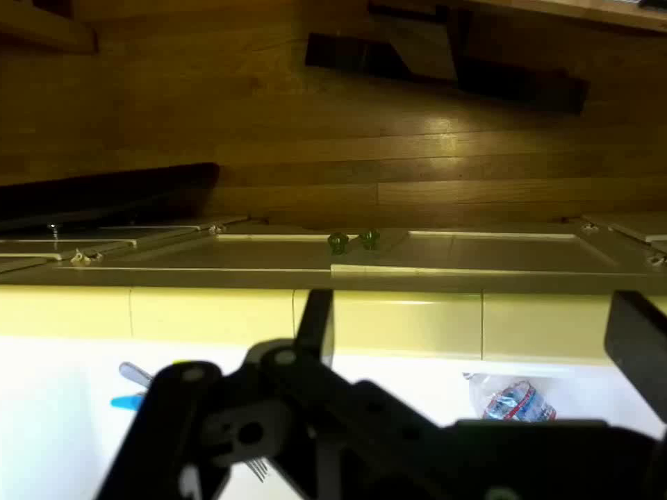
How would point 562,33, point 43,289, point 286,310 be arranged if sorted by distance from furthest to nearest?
1. point 562,33
2. point 43,289
3. point 286,310

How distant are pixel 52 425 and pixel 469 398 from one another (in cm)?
51.2

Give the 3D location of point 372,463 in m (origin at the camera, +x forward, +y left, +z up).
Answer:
(0.083, -0.006, -0.035)

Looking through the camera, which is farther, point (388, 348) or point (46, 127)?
point (46, 127)

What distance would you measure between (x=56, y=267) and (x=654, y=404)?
0.547 m

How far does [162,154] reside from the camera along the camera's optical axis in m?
1.343

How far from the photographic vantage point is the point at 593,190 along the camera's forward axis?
42.61 inches

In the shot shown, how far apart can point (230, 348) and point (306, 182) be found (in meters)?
0.827

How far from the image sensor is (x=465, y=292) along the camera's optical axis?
0.400 metres

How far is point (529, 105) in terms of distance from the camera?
106.3 cm

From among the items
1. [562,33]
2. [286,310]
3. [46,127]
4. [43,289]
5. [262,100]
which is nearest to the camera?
[286,310]

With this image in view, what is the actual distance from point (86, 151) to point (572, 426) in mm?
1512

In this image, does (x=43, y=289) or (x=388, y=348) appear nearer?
(x=388, y=348)

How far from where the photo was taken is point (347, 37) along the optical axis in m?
1.157

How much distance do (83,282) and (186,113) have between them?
908 mm

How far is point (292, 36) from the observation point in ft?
3.933

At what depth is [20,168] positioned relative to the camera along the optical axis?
1.469 m

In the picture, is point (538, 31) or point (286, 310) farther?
point (538, 31)

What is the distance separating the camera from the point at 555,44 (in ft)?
3.454

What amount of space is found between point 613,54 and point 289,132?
2.406ft

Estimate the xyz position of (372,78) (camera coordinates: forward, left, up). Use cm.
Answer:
(116.6, -9.1, 39.4)

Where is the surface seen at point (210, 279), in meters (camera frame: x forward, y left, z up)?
(0.470, 0.110, -0.027)

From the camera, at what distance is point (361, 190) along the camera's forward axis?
1.219 m
